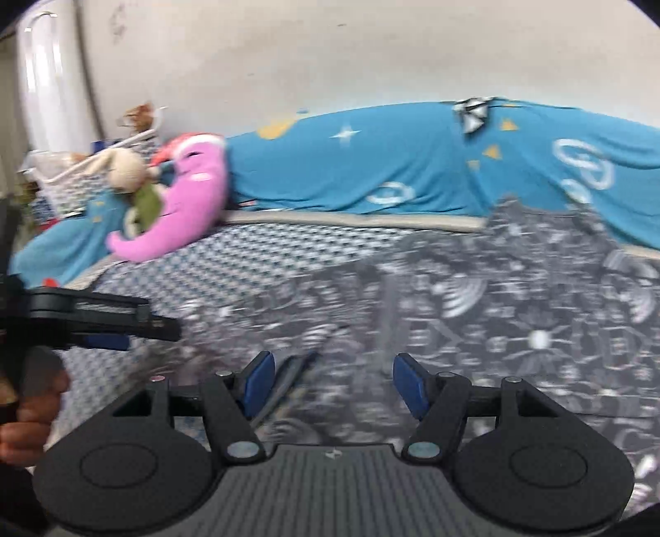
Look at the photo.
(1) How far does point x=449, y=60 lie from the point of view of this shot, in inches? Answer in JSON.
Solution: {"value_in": 14.2}
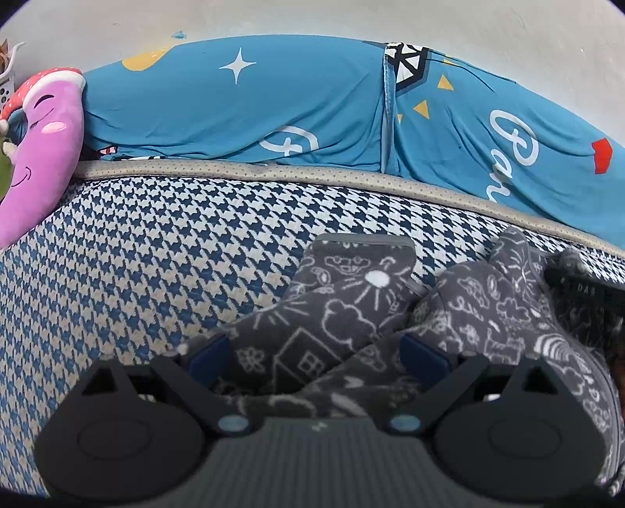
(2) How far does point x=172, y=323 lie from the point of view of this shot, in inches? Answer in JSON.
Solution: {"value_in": 8.4}
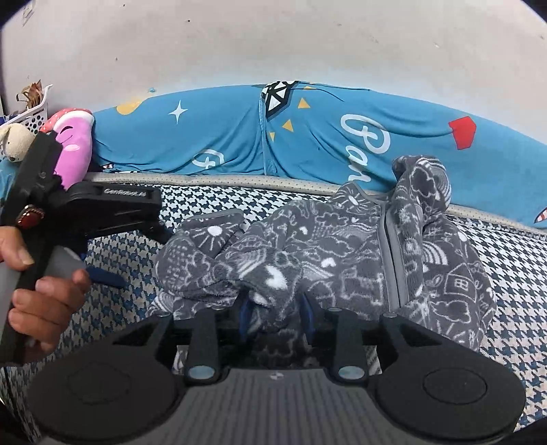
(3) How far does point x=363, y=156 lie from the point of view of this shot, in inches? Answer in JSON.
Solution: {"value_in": 14.8}
